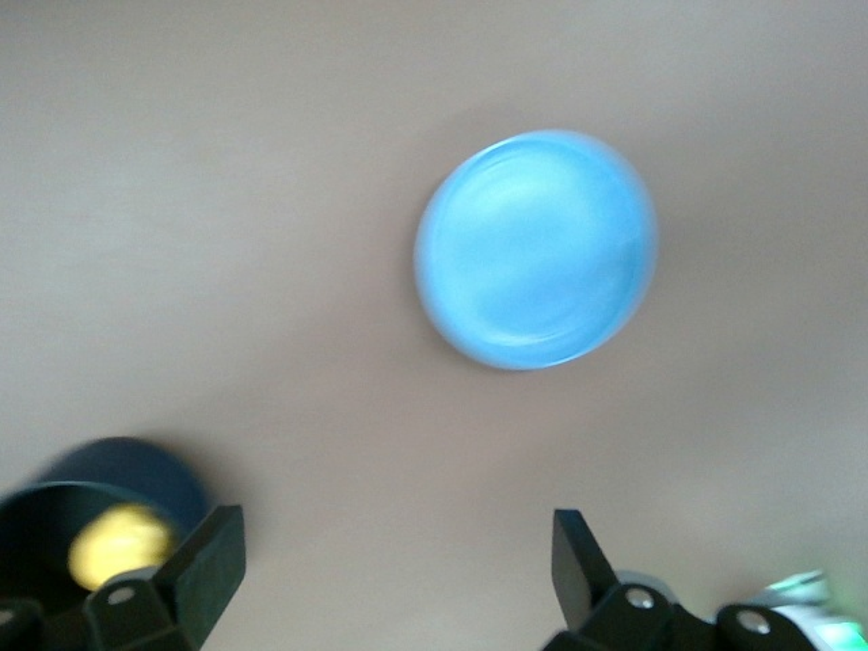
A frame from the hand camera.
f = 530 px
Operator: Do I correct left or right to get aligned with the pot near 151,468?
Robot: left
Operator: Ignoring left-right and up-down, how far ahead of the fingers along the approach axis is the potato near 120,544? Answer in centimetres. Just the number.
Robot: 24.8
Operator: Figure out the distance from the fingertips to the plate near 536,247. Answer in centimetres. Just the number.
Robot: 33.9
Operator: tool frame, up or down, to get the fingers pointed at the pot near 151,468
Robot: down
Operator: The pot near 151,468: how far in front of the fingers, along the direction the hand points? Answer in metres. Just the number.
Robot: 0.273
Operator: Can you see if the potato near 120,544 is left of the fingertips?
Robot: Yes.
